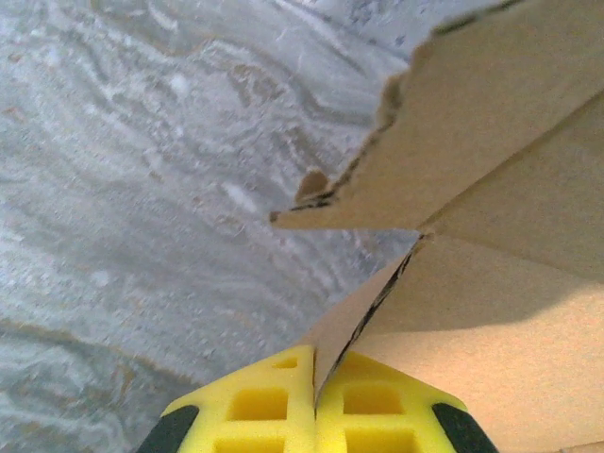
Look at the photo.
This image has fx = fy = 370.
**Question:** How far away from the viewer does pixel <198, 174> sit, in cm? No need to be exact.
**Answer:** ~29 centimeters

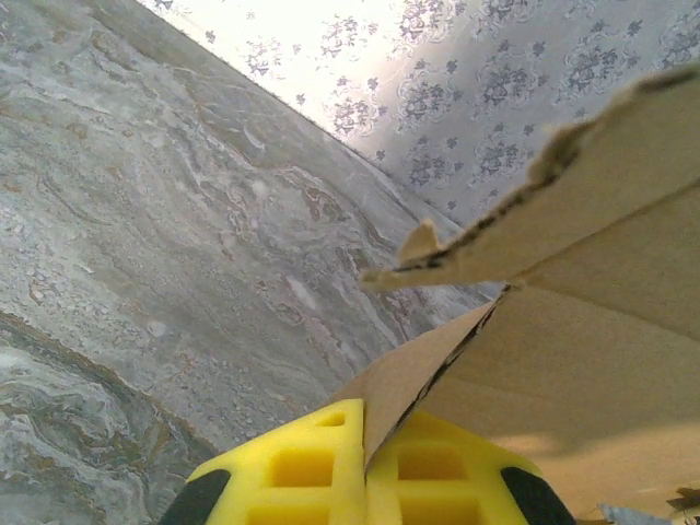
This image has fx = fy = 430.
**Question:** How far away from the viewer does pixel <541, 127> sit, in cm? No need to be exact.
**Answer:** ~49 centimeters

